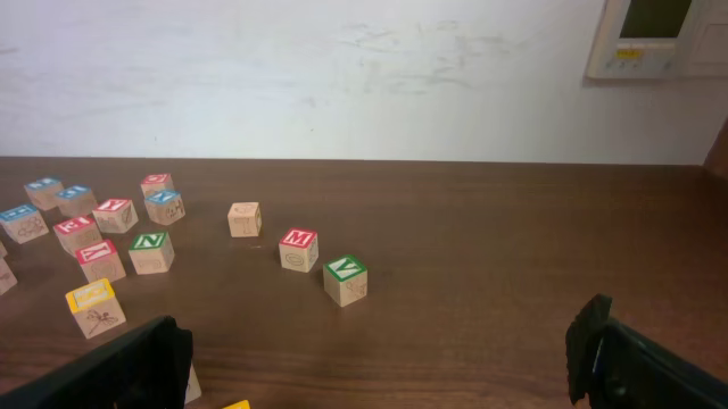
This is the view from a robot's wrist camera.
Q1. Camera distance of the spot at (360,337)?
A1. 11.9 inches

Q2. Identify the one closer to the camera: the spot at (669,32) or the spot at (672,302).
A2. the spot at (672,302)

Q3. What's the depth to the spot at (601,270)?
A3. 14.9 inches

